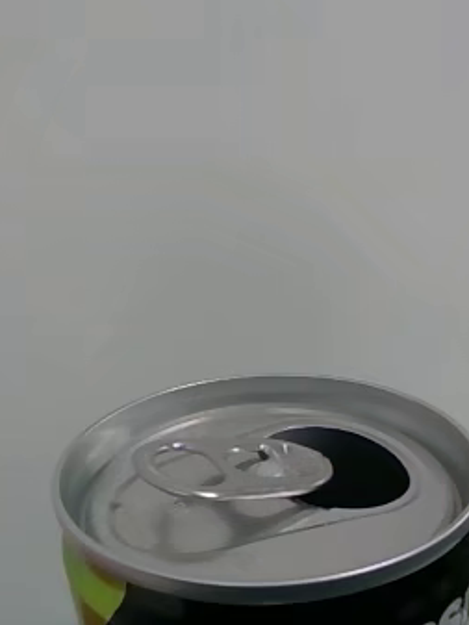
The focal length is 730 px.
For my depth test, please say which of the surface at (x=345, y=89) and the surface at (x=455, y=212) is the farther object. surface at (x=455, y=212)
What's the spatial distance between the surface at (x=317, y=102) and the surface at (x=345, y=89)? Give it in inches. 0.9
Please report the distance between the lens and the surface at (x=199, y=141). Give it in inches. 14.2
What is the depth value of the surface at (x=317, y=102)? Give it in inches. 15.9
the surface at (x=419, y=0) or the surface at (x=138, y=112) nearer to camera surface at (x=138, y=112)
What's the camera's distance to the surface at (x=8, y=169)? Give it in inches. 12.1
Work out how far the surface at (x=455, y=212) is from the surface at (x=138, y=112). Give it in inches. 9.7
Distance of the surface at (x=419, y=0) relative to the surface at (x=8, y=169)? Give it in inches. 10.8
